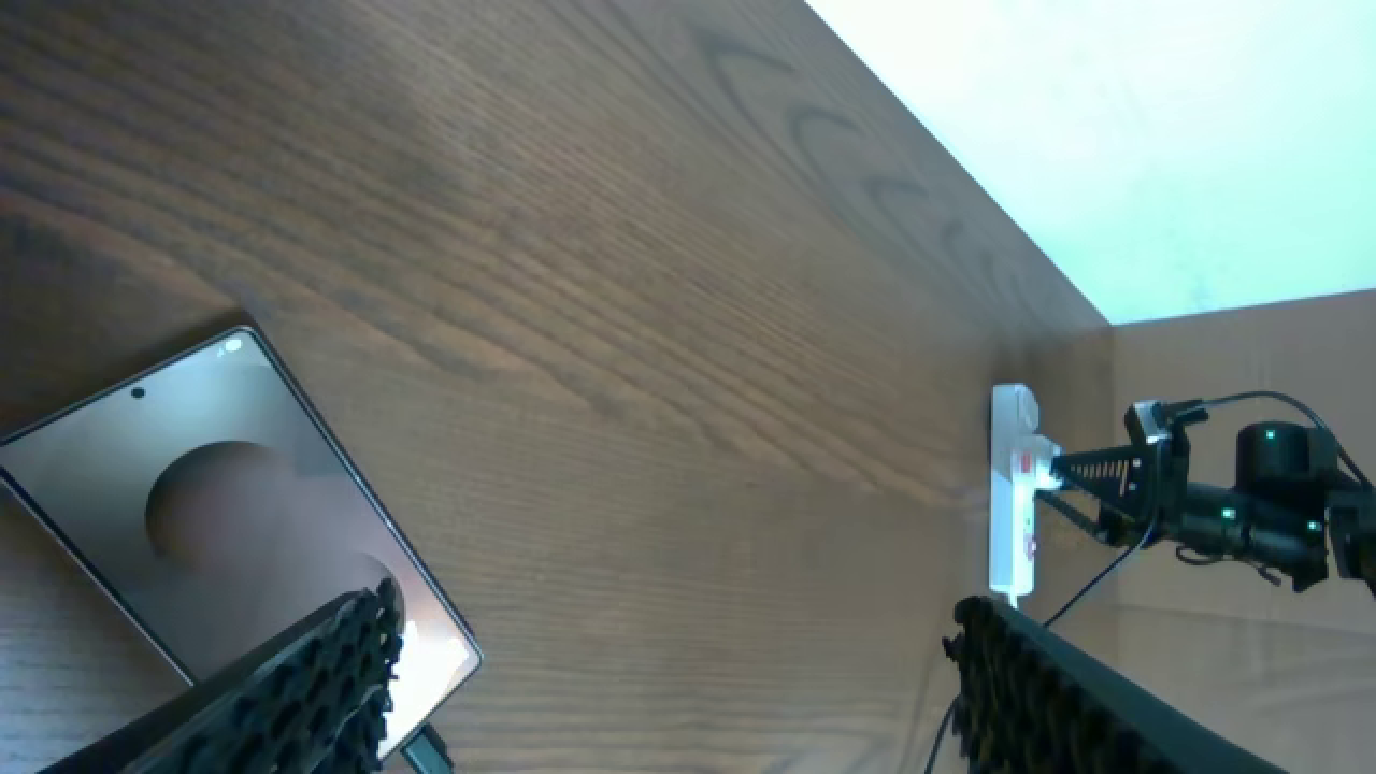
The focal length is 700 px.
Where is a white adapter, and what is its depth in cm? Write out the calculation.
Location: (1024, 452)
Edge pixels: (1023, 594), (1027, 388)
Size in the image = sqrt((1027 - 1023)^2 + (594 - 388)^2) = 206 px
Physical size: about 20.6 cm
Depth = focal length * physical size / size in the image = 700 * 20.6 / 206 = 70.0 cm
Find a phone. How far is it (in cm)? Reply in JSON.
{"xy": [188, 480], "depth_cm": 22.5}
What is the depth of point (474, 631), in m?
0.300
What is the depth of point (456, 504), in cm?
29.9
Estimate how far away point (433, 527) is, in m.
0.291
